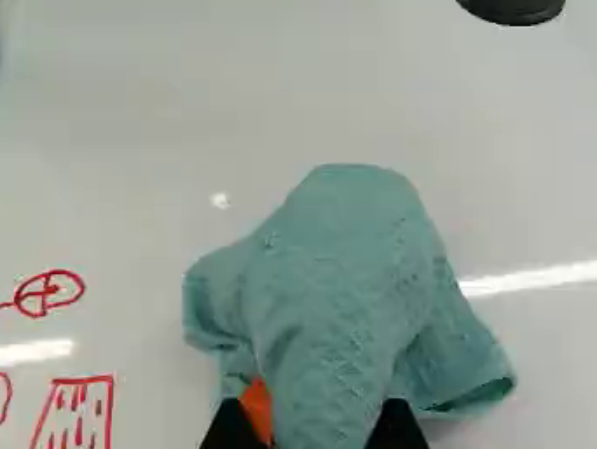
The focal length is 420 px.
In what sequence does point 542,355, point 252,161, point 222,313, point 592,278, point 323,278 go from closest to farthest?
1. point 323,278
2. point 222,313
3. point 542,355
4. point 592,278
5. point 252,161

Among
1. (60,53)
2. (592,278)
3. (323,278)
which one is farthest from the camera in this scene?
(60,53)

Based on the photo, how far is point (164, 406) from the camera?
0.638ft

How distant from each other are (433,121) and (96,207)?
22.5cm

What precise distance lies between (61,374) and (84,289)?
49 millimetres

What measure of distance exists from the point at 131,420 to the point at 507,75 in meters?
0.334

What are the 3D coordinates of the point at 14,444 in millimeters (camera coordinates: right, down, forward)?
(-137, 104, 185)

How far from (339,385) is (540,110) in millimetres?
276

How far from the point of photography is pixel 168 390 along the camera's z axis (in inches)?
7.84

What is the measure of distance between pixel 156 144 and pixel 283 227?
7.13 inches

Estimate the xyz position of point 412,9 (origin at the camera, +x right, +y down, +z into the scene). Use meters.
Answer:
(0.090, -0.165, 0.371)

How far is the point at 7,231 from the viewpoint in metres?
0.257

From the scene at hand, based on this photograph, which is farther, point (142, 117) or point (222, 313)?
point (142, 117)

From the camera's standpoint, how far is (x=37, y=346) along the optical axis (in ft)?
0.702

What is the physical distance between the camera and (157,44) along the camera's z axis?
0.352 meters

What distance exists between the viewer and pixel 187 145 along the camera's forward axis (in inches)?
11.56

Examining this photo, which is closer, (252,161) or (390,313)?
(390,313)

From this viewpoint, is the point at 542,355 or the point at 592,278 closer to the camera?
the point at 542,355

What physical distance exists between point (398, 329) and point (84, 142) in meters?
0.255

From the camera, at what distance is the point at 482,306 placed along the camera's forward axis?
0.728 feet

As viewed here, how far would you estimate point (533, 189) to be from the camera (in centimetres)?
26.7

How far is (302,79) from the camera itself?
12.90 inches

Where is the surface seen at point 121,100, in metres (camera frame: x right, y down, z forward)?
(-0.123, -0.083, 0.319)
